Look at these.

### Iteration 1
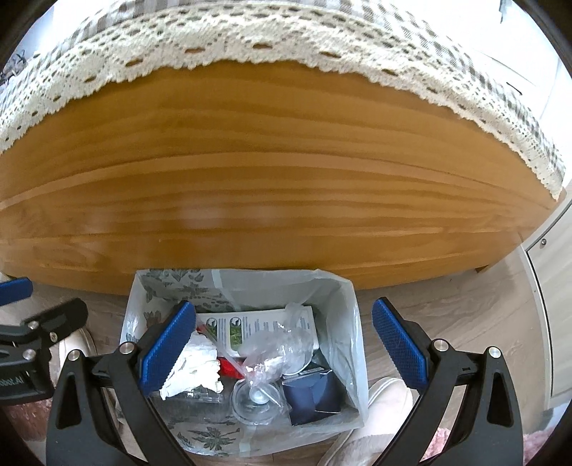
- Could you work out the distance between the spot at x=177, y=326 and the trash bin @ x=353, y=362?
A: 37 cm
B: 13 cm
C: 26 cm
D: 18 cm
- D
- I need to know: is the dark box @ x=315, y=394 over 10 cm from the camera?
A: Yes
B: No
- A

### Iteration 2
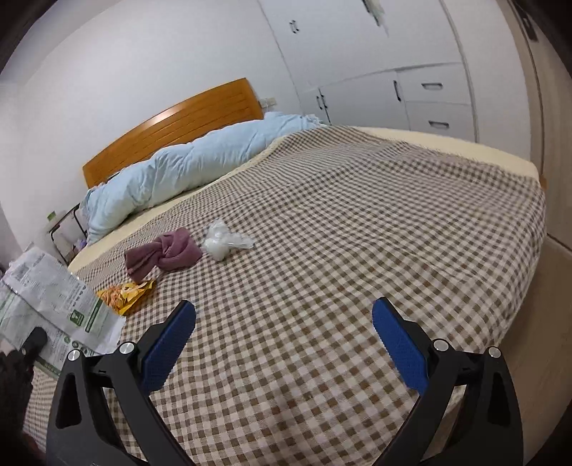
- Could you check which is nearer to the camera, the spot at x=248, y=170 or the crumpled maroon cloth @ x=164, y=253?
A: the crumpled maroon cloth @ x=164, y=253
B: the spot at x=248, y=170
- A

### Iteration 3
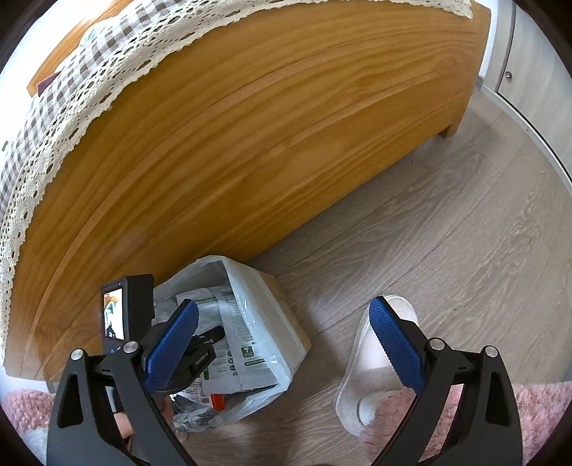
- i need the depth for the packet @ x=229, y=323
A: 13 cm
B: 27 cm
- B
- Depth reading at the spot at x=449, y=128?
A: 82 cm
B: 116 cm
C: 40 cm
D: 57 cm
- C

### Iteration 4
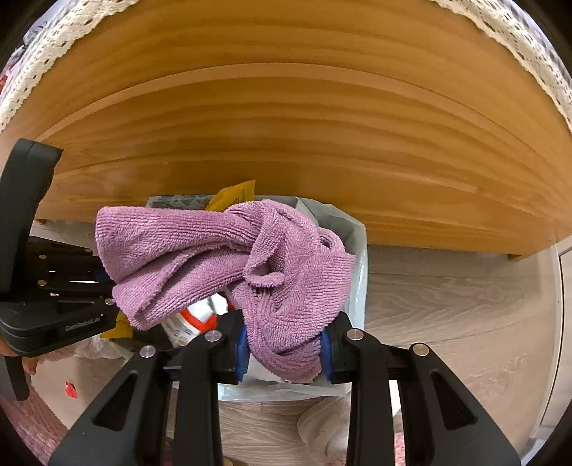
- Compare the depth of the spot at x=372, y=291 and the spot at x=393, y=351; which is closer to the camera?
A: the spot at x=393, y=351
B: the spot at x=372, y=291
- A
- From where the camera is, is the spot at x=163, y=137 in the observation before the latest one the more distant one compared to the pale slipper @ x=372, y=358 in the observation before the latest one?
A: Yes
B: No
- B
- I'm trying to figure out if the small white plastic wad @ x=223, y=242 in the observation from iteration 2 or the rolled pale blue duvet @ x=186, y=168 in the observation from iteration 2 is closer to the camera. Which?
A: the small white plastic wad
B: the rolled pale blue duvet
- A
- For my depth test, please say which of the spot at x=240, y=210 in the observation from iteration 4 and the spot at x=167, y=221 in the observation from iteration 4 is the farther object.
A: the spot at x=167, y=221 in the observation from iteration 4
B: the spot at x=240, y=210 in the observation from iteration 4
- B
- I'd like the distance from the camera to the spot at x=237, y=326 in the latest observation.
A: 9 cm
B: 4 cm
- A
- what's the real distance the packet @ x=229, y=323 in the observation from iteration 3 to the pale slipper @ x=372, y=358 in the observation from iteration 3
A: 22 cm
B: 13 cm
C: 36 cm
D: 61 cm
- A
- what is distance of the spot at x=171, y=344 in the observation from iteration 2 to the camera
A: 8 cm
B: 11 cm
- A
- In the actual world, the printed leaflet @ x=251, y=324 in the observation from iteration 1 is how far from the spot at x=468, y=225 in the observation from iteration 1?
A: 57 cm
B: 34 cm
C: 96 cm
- B
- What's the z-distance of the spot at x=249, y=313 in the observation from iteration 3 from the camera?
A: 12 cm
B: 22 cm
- B
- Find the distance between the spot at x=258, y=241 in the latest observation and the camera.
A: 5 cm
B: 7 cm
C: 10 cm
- C
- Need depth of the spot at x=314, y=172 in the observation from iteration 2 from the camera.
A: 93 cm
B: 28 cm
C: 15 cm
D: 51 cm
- D
